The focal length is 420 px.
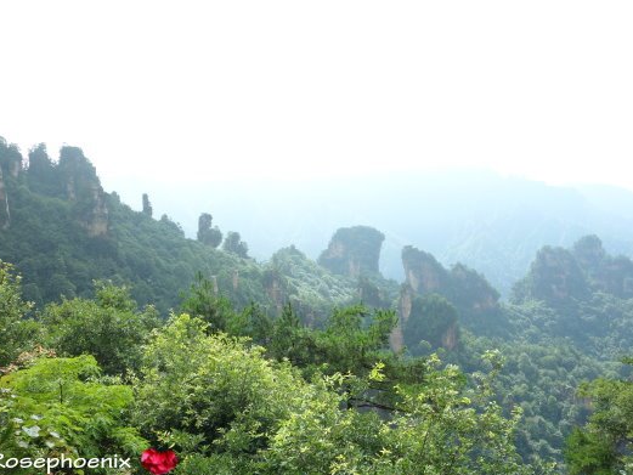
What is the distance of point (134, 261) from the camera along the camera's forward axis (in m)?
71.5

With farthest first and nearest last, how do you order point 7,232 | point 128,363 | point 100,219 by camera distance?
point 100,219
point 7,232
point 128,363

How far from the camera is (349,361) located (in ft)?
59.7

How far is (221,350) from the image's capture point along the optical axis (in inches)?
459

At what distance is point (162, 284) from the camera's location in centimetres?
6956

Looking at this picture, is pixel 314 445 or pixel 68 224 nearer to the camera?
pixel 314 445

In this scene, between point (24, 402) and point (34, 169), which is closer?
point (24, 402)

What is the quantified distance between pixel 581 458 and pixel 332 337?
1250 cm

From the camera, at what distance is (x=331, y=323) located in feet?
68.9

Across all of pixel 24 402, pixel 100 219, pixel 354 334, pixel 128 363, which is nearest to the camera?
pixel 24 402

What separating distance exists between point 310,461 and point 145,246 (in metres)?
80.7

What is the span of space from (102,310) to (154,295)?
167ft

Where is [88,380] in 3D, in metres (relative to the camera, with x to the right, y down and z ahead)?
(-5.24, 3.30, 9.60)

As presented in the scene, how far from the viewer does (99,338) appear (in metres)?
17.0

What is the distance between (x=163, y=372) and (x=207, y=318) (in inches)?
429

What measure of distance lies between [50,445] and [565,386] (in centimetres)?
8494

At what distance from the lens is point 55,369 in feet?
26.2

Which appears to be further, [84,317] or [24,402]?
[84,317]

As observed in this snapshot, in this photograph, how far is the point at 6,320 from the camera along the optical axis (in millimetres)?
14512

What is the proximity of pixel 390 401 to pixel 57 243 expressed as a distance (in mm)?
60814

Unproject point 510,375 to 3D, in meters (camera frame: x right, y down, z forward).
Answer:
(35.37, 25.28, 76.30)

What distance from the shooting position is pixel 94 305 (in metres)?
19.7

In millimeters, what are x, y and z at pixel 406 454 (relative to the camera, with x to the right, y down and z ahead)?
(1315, 3188, 6118)
